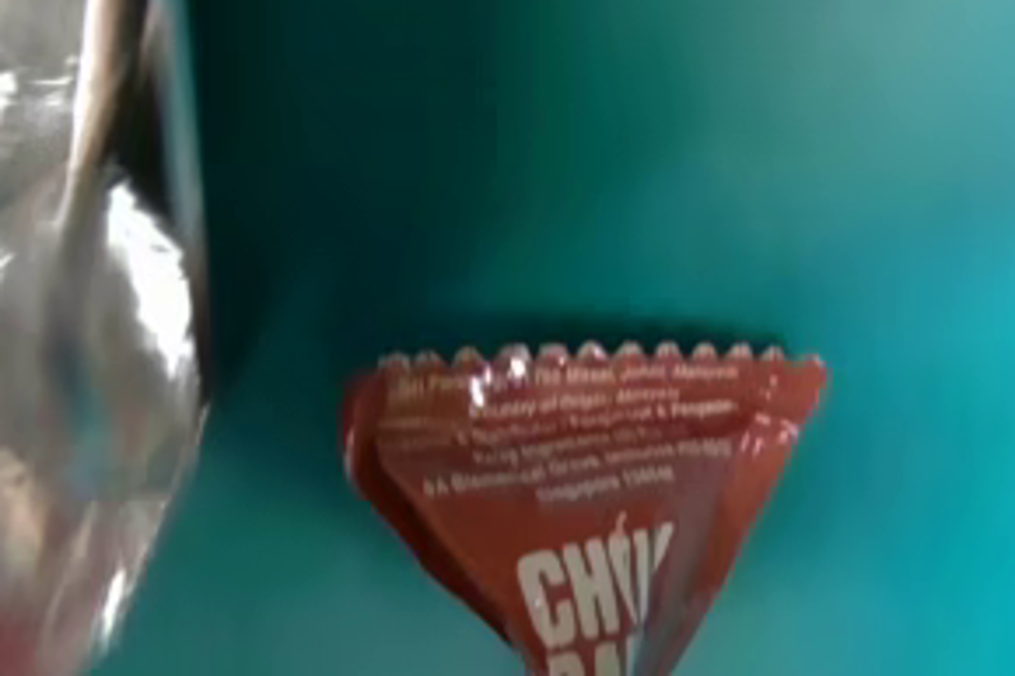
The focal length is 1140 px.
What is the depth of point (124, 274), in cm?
8.5
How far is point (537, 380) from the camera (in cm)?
9.4
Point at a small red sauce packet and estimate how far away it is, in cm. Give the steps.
Location: (568, 471)
Edges: (359, 386), (720, 587)
Span in the image = sqrt((720 - 359)^2 + (587 - 386)^2) = 413 px
True span: about 3.5 cm
Depth = focal length * true span / span in the image = 1140 * 3.5 / 413 = 9.7 cm
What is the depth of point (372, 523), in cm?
10.3
